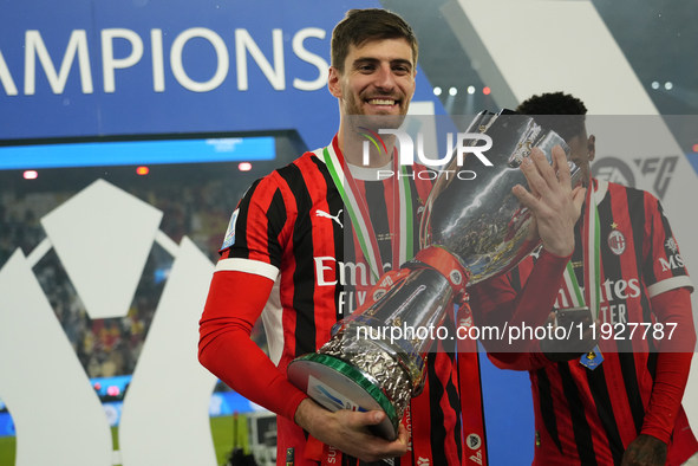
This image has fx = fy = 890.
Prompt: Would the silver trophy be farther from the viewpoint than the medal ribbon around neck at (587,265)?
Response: no

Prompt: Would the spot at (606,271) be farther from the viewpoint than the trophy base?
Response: yes

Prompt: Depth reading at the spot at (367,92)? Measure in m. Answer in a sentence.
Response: Its depth is about 1.81 m.

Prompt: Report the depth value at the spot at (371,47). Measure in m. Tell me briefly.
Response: 1.81 m from the camera.

